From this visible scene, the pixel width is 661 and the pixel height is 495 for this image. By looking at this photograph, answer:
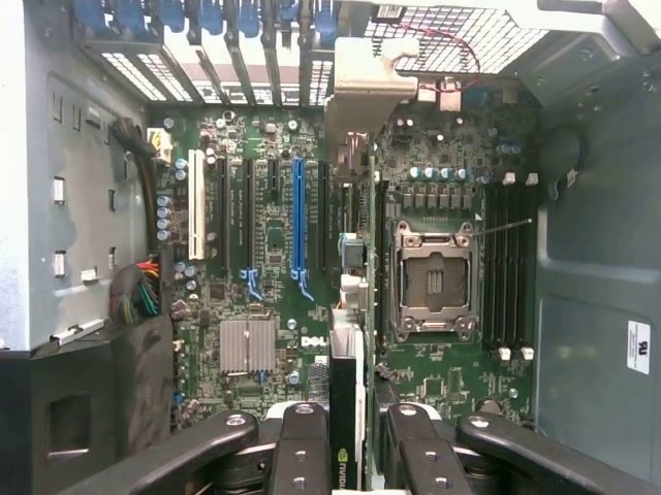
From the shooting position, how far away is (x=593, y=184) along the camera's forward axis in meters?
0.288

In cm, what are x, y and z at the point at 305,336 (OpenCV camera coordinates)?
(-2.1, 7.1, 34.1)

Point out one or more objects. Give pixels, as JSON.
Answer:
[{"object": "gpu", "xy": [346, 375]}]

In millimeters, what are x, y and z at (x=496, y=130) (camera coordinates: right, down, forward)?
(143, -105, 347)

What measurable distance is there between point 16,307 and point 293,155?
0.216 metres

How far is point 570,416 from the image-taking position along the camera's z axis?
30.9 cm

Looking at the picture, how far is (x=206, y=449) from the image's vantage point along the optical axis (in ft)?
0.290

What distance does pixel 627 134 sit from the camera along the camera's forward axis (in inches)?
10.04

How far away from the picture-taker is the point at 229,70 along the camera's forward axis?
26.1 cm

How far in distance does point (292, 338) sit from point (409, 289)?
10.6 centimetres

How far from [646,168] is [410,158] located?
0.161 metres

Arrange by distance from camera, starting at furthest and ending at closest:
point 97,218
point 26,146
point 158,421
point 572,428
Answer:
point 572,428
point 158,421
point 97,218
point 26,146

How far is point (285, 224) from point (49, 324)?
18.1cm

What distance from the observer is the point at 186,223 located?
1.082 feet

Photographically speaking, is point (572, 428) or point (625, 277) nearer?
point (625, 277)

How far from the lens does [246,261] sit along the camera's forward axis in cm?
33.3

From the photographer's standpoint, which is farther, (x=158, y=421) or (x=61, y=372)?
(x=158, y=421)

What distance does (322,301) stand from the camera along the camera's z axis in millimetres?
341
